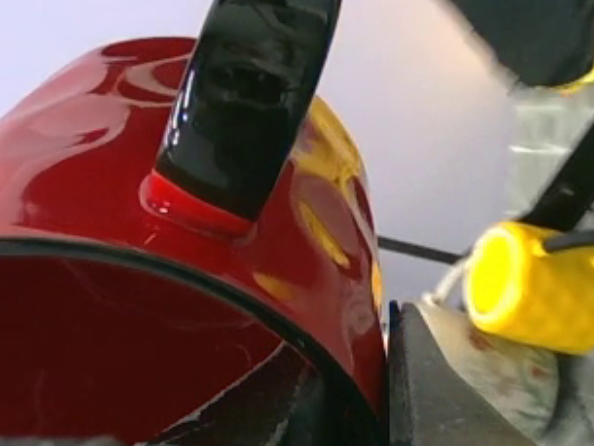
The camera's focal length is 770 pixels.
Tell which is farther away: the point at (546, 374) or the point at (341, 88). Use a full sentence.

Checking the point at (546, 374) against the point at (341, 88), the farther from the camera turns out to be the point at (341, 88).

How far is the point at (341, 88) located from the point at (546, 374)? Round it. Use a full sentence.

The straight-line distance between the point at (341, 88) and the point at (546, 374) is 34 cm.

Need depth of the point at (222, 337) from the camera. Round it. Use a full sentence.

Looking through the camera, the point at (222, 337) is about 15 cm away.

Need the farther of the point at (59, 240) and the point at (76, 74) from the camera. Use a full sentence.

In terms of distance to the camera, between the point at (59, 240) and the point at (76, 74) the larger belongs to the point at (76, 74).

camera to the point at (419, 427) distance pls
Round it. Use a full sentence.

The point at (419, 427) has a depth from the camera of 8 cm.

